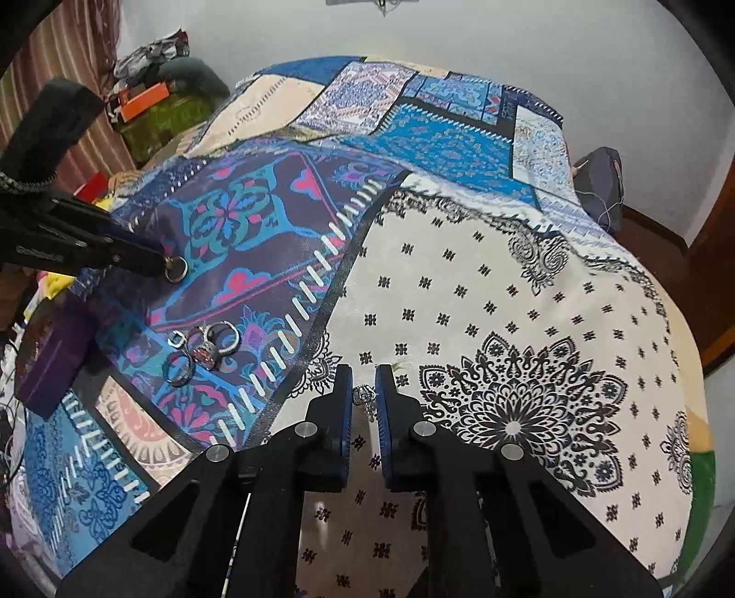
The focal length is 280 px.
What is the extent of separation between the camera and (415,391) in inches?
5.14

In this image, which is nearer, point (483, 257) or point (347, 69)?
point (483, 257)

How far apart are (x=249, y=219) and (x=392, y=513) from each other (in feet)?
0.619

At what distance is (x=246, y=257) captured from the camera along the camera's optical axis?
0.170 m

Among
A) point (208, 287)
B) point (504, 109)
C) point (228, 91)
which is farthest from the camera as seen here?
point (228, 91)

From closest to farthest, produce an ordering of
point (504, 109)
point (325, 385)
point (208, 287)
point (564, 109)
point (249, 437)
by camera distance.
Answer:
point (249, 437), point (325, 385), point (208, 287), point (504, 109), point (564, 109)

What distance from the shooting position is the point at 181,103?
1043mm

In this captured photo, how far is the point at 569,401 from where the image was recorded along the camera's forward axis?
0.089 m

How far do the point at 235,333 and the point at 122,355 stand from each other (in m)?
0.088

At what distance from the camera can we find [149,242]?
171mm

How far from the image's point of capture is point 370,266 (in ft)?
0.522

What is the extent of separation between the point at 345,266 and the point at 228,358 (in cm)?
8.4

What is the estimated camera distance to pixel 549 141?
1.263ft

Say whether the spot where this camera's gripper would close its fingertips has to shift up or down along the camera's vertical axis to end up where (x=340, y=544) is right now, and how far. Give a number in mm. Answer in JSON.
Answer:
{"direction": "down", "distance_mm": 59}

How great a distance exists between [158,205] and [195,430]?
0.707 ft

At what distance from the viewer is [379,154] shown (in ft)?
0.965

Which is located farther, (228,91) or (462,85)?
(228,91)

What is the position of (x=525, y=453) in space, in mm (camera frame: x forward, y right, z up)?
(63, 48, -43)

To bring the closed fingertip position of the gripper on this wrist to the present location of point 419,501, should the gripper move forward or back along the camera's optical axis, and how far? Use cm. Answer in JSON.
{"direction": "back", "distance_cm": 4.4}

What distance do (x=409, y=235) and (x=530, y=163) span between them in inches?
14.86

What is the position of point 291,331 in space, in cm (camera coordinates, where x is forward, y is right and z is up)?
(15.3, -3.7, -1.5)

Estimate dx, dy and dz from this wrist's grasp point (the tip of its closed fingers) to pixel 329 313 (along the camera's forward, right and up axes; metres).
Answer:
(0.025, -0.017, 0.032)

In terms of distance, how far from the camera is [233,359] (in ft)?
0.474

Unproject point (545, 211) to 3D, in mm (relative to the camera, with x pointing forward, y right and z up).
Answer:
(264, 215, 107)

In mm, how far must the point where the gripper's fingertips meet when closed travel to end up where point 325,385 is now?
22

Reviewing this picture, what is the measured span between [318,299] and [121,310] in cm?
15.3

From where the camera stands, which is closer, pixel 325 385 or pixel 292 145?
pixel 325 385
